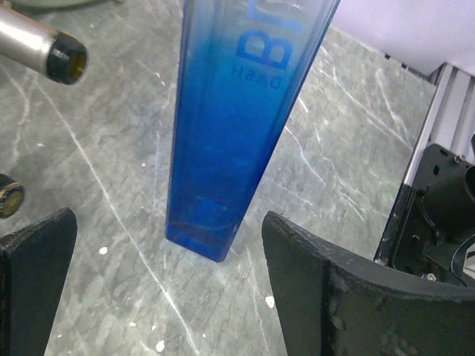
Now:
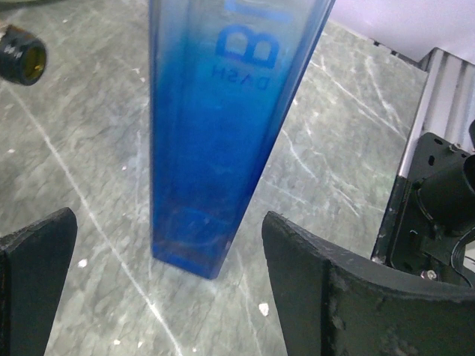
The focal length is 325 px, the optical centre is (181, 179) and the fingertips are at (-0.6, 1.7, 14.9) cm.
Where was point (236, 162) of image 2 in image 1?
[247, 154]
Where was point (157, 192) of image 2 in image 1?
[177, 181]
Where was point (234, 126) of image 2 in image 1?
[247, 120]
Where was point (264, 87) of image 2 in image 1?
[276, 86]
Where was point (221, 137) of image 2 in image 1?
[235, 130]
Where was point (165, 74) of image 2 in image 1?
[191, 71]
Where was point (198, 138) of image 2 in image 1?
[216, 130]
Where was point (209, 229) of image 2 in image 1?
[225, 216]
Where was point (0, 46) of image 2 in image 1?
[51, 51]
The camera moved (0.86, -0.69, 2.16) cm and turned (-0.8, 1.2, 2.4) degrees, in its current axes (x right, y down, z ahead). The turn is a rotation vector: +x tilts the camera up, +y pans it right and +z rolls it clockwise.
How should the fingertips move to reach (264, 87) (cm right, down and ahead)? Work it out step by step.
Same point in image 1: (276, 86)
Lens distortion: small
With the camera's turn undone = (276, 86) rotated by (0.8, -1.2, -2.4) degrees = (265, 78)
Parallax in y = 78 - 87 = -9 px, too small to triangulate
Depth by eye ≈ 13.1 cm
Right of the camera = (x - centre x) · depth / focal length = (264 - 181) · 13.1 / 325 = 3.3 cm
Down from the camera = (y - centre y) · depth / focal length = (87 - 179) · 13.1 / 325 = -3.7 cm
From the fingertips = (right, down, depth) - fingertips = (3.3, -3.7, 13.1) - (-0.6, 1.7, 14.9) = (3.9, -5.4, -1.8) cm
Between the fingers? no
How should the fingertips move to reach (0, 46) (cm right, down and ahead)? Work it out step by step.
Same point in image 1: (51, 51)
Lens distortion: small
With the camera's turn undone = (51, 51) rotated by (0.8, -1.2, -2.4) degrees = (37, 50)
Parallax in x = 37 - 0 = 37 px
Pixels from centre = 37 - 181 = -144 px
Depth = (focal length · move right - pixels from centre · move ahead) / parallax = (325 · 0.86 - (-144) · 2.16) / 37 = (279.5 - (-311.04)) / 37 = 590.54 / 37 = 16.0 cm
Right of the camera = (x - centre x) · depth / focal length = (0 - 181) · 16.0 / 325 = -8.9 cm
Down from the camera = (y - centre y) · depth / focal length = (46 - 179) · 16.0 / 325 = -6.5 cm
From the fingertips = (right, down, depth) - fingertips = (-8.9, -6.5, 16.0) - (-0.6, 1.7, 14.9) = (-8.3, -8.2, 1.1) cm
Between the fingers? no
